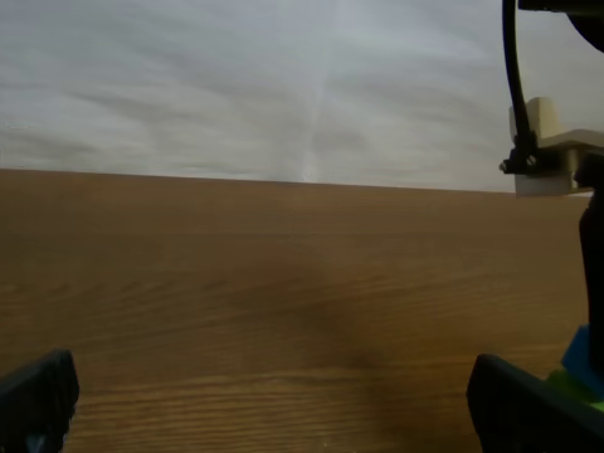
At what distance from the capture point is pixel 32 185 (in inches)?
20.05

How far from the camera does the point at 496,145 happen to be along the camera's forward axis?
2.560ft

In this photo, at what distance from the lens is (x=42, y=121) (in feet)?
1.72

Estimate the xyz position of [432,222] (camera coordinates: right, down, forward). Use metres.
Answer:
(0.200, -0.007, 0.651)

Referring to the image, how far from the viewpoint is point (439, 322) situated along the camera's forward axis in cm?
43.1

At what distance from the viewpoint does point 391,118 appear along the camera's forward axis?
685 millimetres

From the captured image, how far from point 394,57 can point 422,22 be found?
6.0 centimetres

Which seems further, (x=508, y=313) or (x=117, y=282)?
(x=508, y=313)

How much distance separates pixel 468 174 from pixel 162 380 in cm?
68.3

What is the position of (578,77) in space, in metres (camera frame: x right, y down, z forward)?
(0.483, -0.262, 0.755)

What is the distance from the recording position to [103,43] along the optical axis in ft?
1.65

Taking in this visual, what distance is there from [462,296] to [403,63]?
368 millimetres

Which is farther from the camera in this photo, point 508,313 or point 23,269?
point 508,313

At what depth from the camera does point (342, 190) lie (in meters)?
0.69

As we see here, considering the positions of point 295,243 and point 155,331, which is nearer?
point 155,331

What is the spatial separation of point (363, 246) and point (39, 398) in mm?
480

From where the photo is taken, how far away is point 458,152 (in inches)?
30.02
